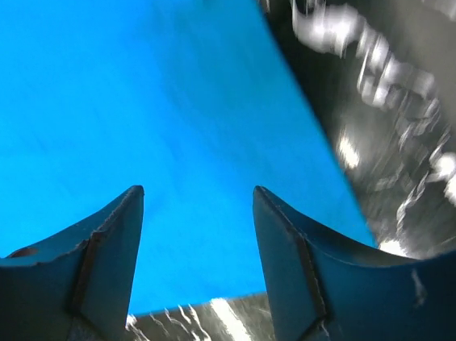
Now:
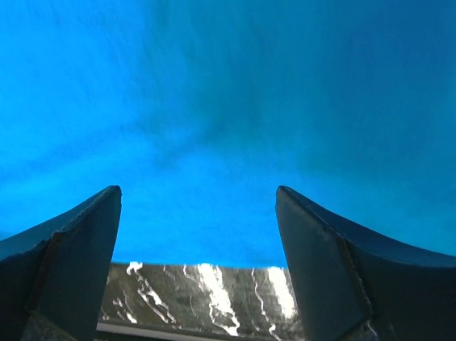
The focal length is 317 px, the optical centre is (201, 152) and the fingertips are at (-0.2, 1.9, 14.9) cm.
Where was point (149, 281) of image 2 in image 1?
[143, 332]
